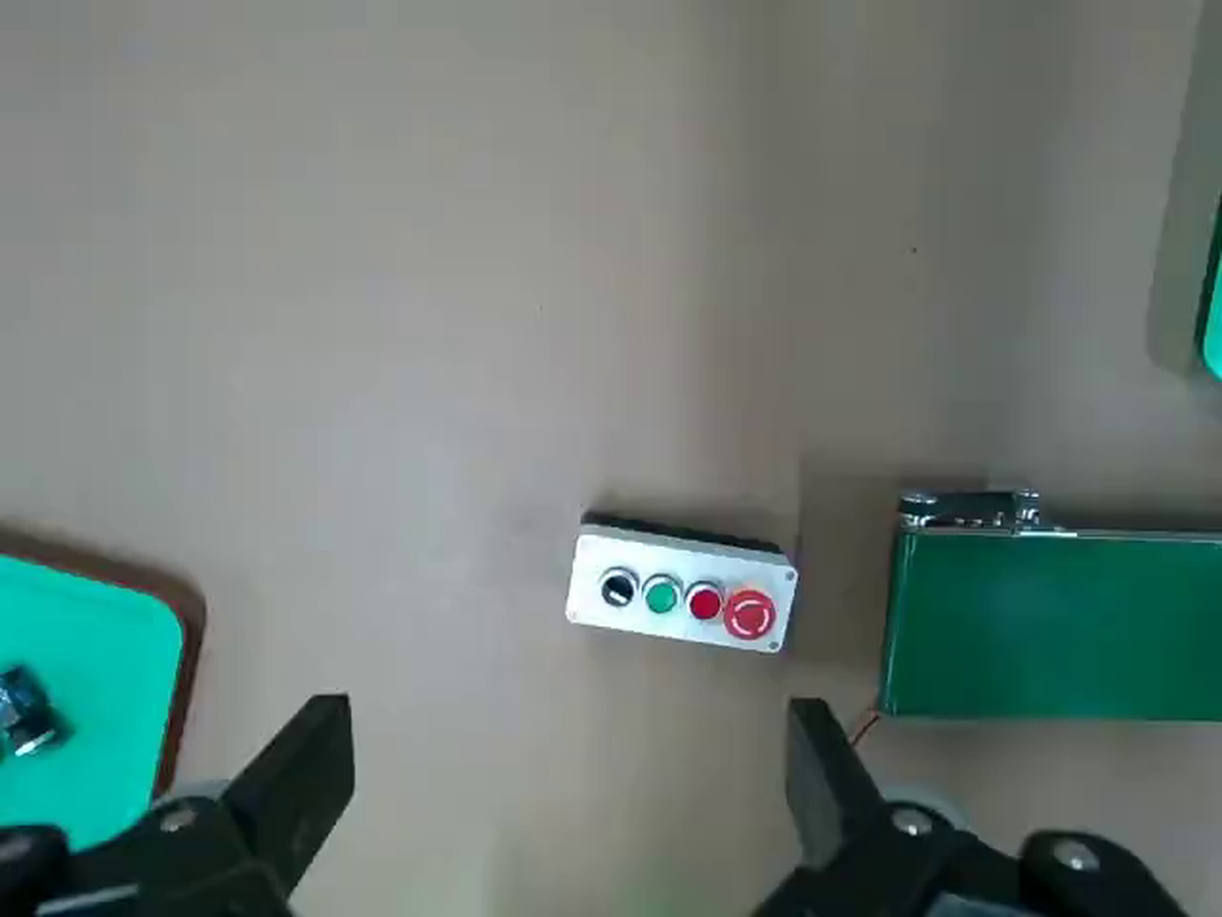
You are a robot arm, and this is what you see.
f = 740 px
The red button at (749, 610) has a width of 3.4 centimeters.
